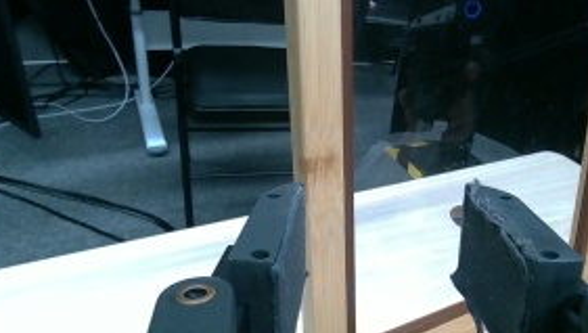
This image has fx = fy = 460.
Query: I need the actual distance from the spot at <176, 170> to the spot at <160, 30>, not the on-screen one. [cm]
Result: 59.6
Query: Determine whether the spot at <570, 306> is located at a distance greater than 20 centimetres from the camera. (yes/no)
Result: No.
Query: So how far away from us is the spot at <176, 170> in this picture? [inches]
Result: 63.9
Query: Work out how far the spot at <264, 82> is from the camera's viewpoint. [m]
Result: 1.257
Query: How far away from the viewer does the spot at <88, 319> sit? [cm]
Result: 33.5
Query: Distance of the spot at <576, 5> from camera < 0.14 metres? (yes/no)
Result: No.
